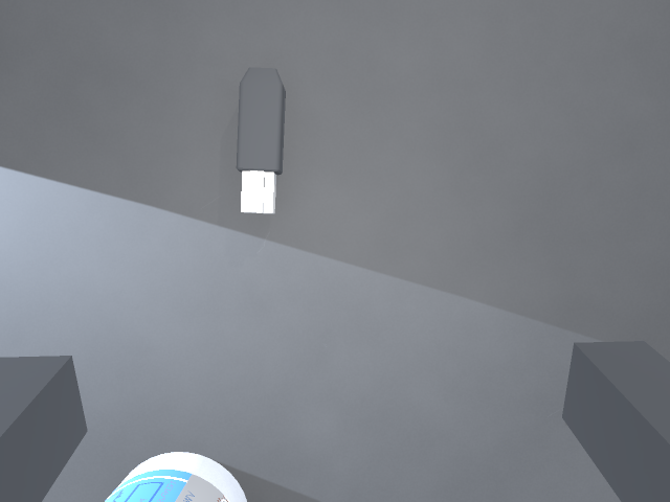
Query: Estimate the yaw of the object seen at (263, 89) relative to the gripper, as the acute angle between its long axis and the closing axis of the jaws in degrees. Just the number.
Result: 86
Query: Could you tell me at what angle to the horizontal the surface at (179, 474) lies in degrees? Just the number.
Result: 89
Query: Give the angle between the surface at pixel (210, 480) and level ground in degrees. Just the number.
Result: 89
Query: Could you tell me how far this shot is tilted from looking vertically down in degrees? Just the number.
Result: 2
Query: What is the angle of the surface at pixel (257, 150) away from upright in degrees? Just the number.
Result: 90
